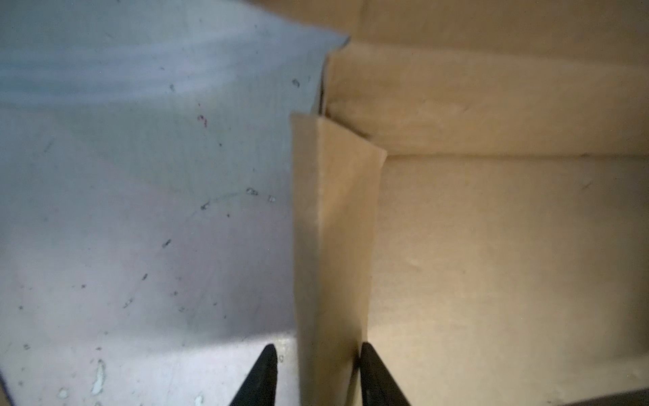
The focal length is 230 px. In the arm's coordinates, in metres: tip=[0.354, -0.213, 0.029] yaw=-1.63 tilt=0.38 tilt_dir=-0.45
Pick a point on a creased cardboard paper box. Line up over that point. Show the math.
Creased cardboard paper box: pixel (472, 251)
Going straight down, the gripper lands at: (307, 326)
Error right in the picture ≈ 0.085 m
Error up in the picture ≈ 0.033 m
Picture right, in the arm's axes = (cos(yaw), sin(yaw)) = (cos(-1.63), sin(-1.63)) = (-0.059, -0.998)
Picture up, in the arm's axes = (-sin(yaw), cos(yaw)) = (0.998, -0.059)
Move = error right × picture right + error up × picture up = 0.085 × (-0.059, -0.998) + 0.033 × (0.998, -0.059) = (0.028, -0.087) m
Goal = tip + move = (0.354, -0.213) + (0.028, -0.087) = (0.382, -0.300) m
Distance to move = √(0.028² + (-0.087)²) = 0.091 m
Lined up before moving (within 0.02 m)? 0.091 ≥ 0.02, so no
